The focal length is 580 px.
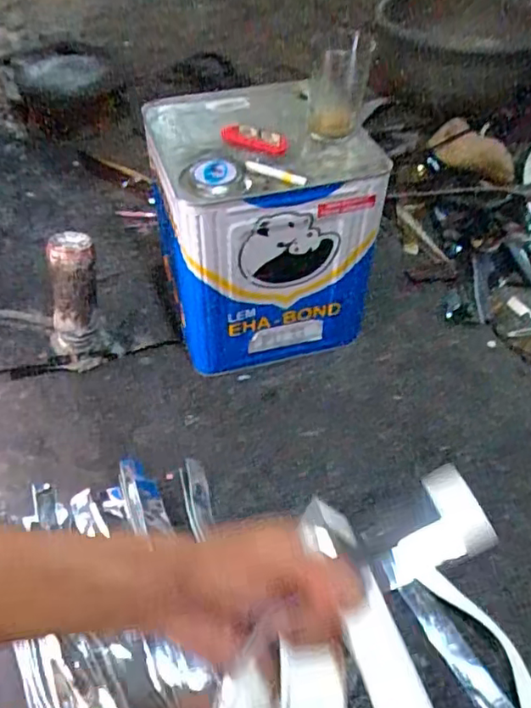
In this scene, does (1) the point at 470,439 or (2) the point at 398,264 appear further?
(2) the point at 398,264

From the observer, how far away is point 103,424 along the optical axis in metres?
0.715

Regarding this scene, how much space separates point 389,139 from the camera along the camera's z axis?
1159 millimetres

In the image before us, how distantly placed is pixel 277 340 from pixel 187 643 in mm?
489

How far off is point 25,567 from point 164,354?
0.505 metres

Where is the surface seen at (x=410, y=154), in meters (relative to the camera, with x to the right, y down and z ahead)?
(0.283, -0.386, 1.167)

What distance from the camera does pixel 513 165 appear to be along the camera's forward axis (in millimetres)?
1082

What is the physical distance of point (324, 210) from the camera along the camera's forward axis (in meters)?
0.626

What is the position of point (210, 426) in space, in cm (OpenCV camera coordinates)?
(-6.8, 9.0, 71.3)

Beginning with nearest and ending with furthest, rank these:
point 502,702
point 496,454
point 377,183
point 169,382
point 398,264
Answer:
point 502,702 < point 377,183 < point 496,454 < point 169,382 < point 398,264

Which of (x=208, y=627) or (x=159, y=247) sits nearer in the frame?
(x=208, y=627)

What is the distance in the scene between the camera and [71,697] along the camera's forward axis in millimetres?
448

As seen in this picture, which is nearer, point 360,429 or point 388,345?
point 360,429

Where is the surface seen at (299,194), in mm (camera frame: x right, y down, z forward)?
(34, -162, 608)

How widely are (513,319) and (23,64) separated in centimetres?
115.2

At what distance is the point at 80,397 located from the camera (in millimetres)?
732

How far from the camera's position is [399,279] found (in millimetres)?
892

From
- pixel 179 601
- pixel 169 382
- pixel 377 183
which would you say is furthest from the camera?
pixel 169 382

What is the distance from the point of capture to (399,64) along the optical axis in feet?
3.679

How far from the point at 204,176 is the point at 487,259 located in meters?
0.523

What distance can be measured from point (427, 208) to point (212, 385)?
0.509 meters

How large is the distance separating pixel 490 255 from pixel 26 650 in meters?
0.825

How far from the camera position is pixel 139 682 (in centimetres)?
46.1
